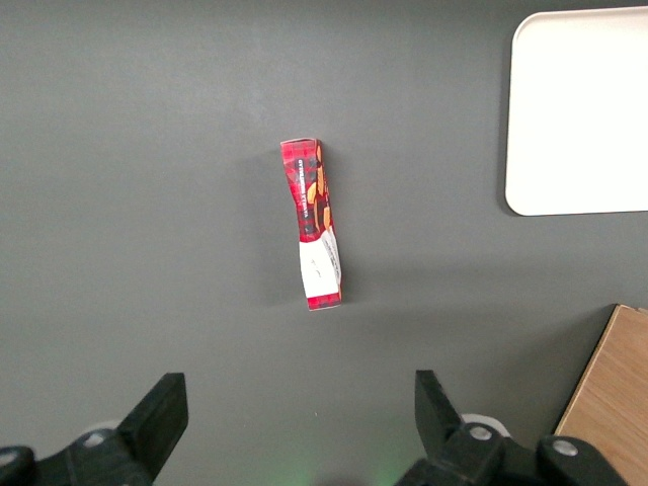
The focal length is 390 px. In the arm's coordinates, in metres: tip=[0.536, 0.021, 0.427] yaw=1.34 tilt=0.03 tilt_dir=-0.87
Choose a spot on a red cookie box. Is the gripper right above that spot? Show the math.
Red cookie box: at (314, 228)
Spot straight below the gripper: (320, 239)
Error right in the image ≈ -0.008 m
Error up in the image ≈ 0.015 m
Image right, in the arm's axes = (cos(yaw), sin(yaw)) = (cos(1.34), sin(1.34)) = (0.229, 0.973)
Image up, in the arm's axes = (-sin(yaw), cos(yaw)) = (-0.973, 0.229)
Move = error right × image right + error up × image up = -0.008 × (0.229, 0.973) + 0.015 × (-0.973, 0.229) = (-0.016, -0.004) m
New position = tip + move = (0.536, 0.021) + (-0.016, -0.004) = (0.520, 0.017) m
Distance to move = √((-0.016)² + (-0.004)²) = 0.016 m
Lined up (within 0.02 m)? 0.016 < 0.02, so yes
